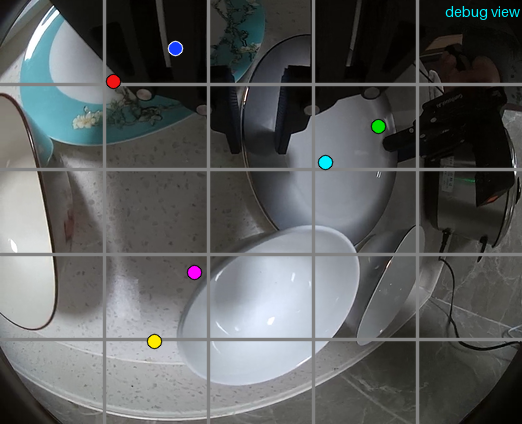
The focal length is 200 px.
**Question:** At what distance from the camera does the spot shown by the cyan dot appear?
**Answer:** 0.164 meters

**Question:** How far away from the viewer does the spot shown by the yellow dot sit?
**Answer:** 0.136 meters

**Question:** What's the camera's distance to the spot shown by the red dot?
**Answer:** 0.083 meters

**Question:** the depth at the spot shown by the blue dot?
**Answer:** 0.045 meters

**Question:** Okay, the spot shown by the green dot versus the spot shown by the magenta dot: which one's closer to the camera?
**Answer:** The spot shown by the magenta dot

